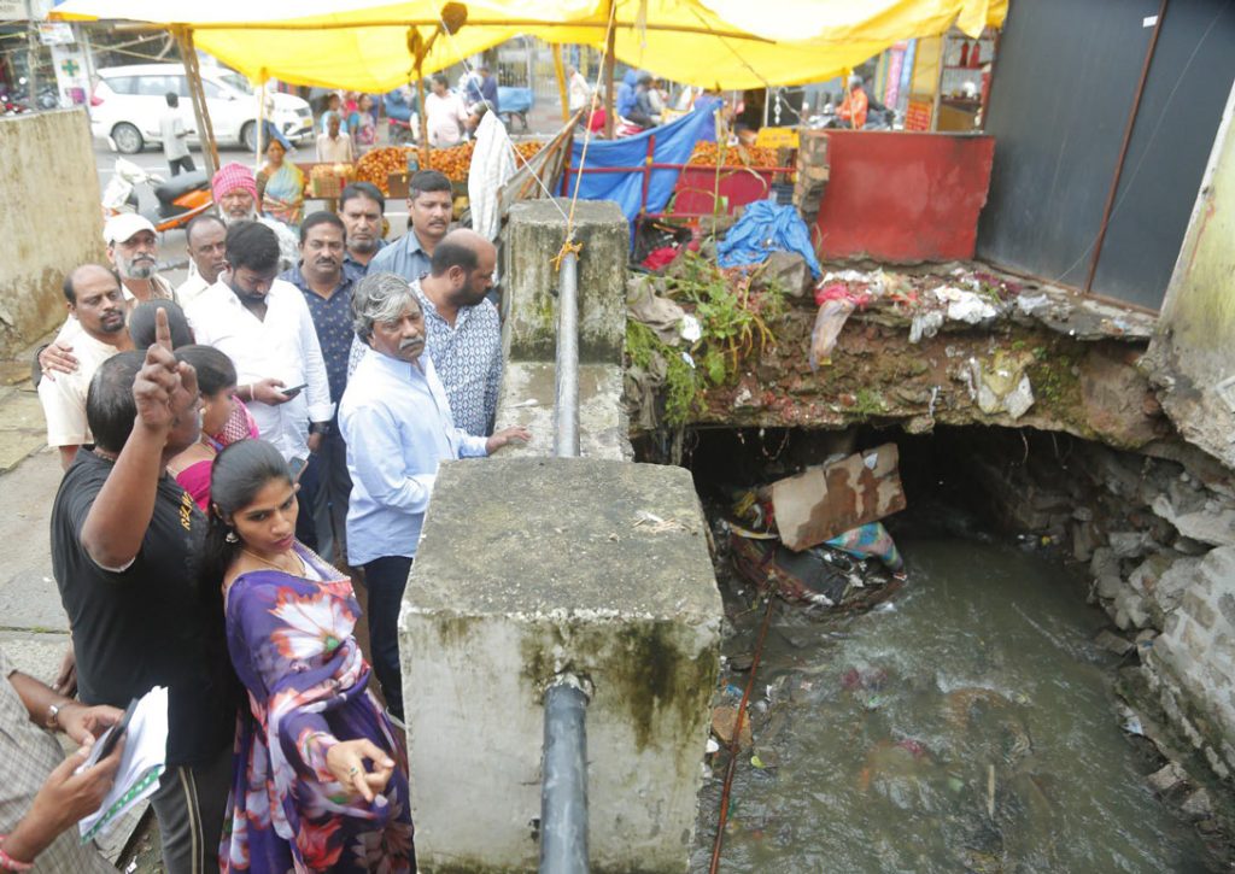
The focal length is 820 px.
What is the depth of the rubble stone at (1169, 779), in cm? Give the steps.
Endpoints: (1153, 786), (1184, 769)
Real size ≈ 22.4 cm
Size in the image = √((1184 - 1153)² + (786 - 769)²) = 35 px
Depth = focal length · real size / size in the image = 820 · 22.4 / 35 = 524.8 cm
